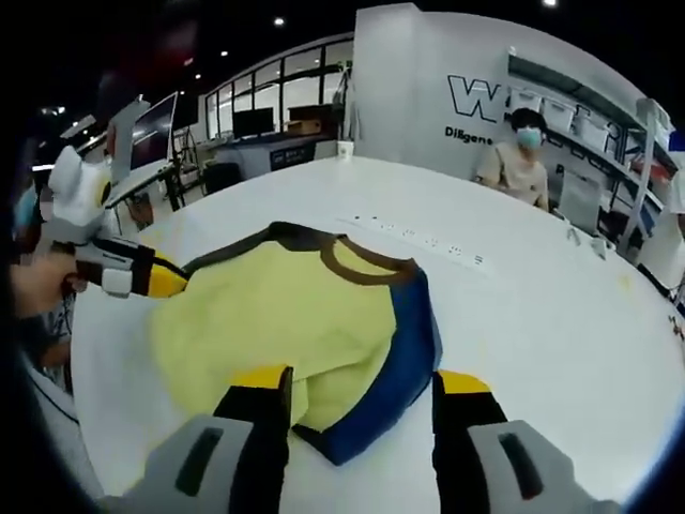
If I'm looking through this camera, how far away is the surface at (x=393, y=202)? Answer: Around 49.5 centimetres.
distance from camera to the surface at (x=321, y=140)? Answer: Around 216.3 centimetres.
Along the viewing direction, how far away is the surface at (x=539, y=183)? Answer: Around 89.0 centimetres.
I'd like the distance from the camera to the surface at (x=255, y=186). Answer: Around 60.2 centimetres.
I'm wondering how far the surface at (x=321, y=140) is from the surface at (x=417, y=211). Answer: Around 216.6 centimetres.
